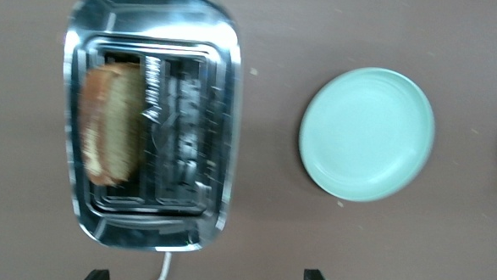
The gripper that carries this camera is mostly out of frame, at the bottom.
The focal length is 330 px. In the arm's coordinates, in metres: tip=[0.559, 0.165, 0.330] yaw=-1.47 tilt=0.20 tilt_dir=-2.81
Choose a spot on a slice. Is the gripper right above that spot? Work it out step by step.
Slice: at (112, 97)
Where the gripper would land: (210, 172)
Error right in the picture ≈ -0.077 m
Error up in the picture ≈ 0.076 m
Picture right, in the arm's axes = (cos(yaw), sin(yaw)) = (cos(-1.47), sin(-1.47)) = (0.101, -0.995)
Picture up, in the arm's axes = (-sin(yaw), cos(yaw)) = (0.995, 0.101)
Move = error right × picture right + error up × picture up = -0.077 × (0.101, -0.995) + 0.076 × (0.995, 0.101) = (0.068, 0.084) m
Goal = tip + move = (0.559, 0.165) + (0.068, 0.084) = (0.627, 0.249) m
Length of the move = √(0.068² + 0.084²) = 0.108 m
Lined up (within 0.02 m)? 0.108 ≥ 0.02, so no
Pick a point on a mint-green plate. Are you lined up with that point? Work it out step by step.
Mint-green plate: at (367, 131)
Where the gripper would land: (210, 172)
Error right in the picture ≈ 0.238 m
Error up in the picture ≈ -0.007 m (measured parallel to the ground, though from here the point appears above the landing spot)
Picture right, in the arm's axes = (cos(yaw), sin(yaw)) = (cos(-1.47), sin(-1.47)) = (0.101, -0.995)
Picture up, in the arm's axes = (-sin(yaw), cos(yaw)) = (0.995, 0.101)
Move = error right × picture right + error up × picture up = 0.238 × (0.101, -0.995) + (-0.007) × (0.995, 0.101) = (0.017, -0.238) m
Goal = tip + move = (0.559, 0.165) + (0.017, -0.238) = (0.576, -0.073) m
Length of the move = √(0.017² + (-0.238)²) = 0.239 m
Lined up (within 0.02 m)? 0.239 ≥ 0.02, so no
